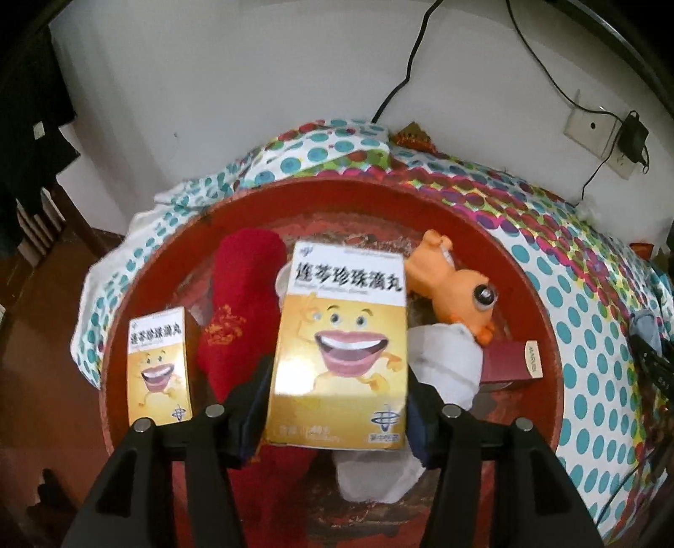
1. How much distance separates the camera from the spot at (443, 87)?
9.7in
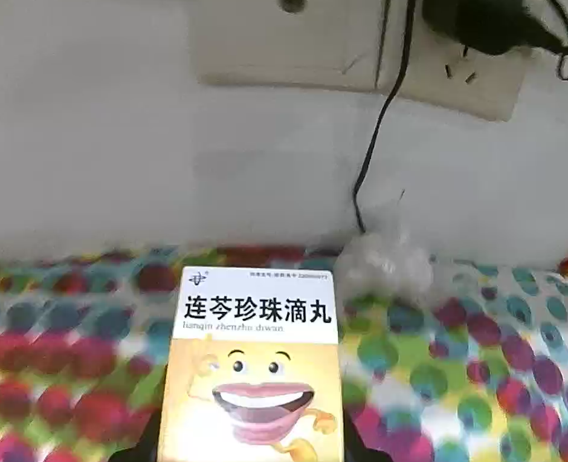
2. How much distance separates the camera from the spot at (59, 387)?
6.2in
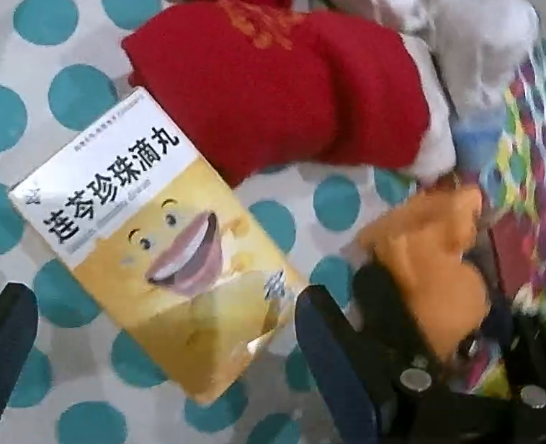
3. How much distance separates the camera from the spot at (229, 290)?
5.0in
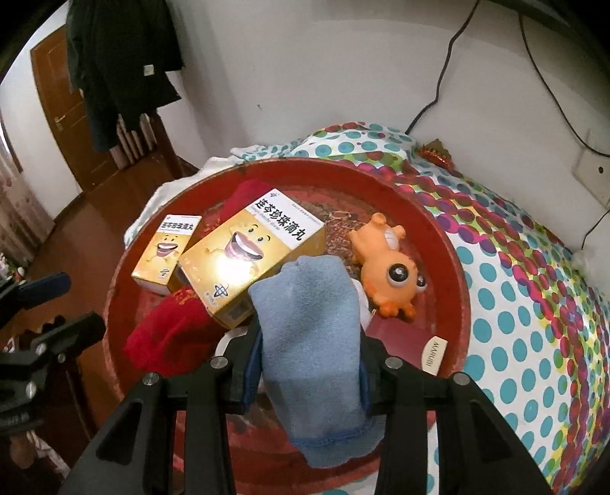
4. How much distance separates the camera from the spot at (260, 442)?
5.0in
